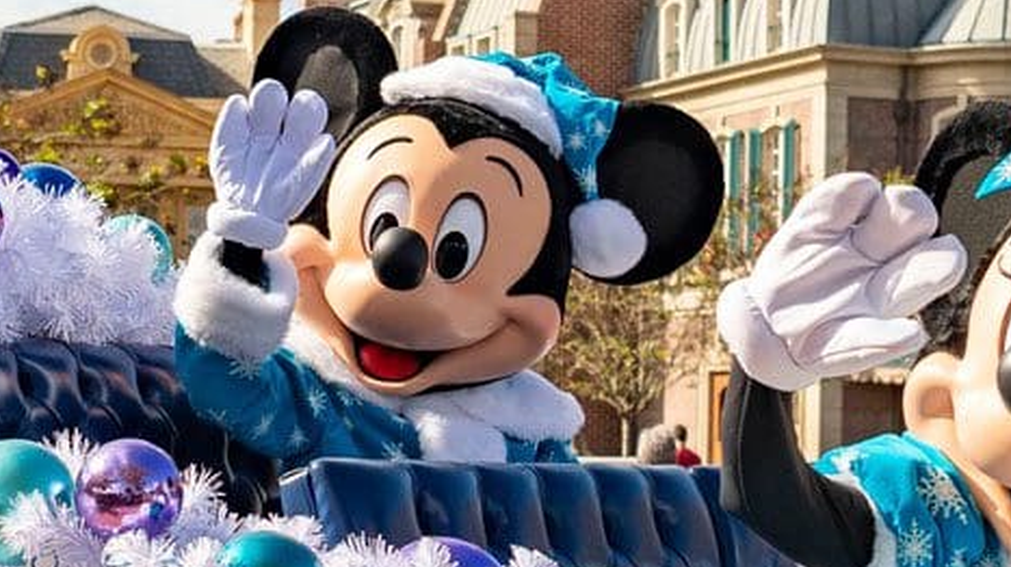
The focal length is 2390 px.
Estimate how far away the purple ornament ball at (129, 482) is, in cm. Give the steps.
Opposite edges: (76, 488), (183, 488)
Real size ~ 13.7 cm
Size in the image = 183 - 76 = 107 px
Depth = focal length * real size / size in the image = 2390 * 13.7 / 107 = 306.0 cm
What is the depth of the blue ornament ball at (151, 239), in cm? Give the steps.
Opposite edges: (115, 215), (170, 273)
Real size ~ 18.7 cm
Size in the image = sqrt((170 - 115)**2 + (273 - 215)**2) = 80 px
Depth = focal length * real size / size in the image = 2390 * 18.7 / 80 = 558.7 cm
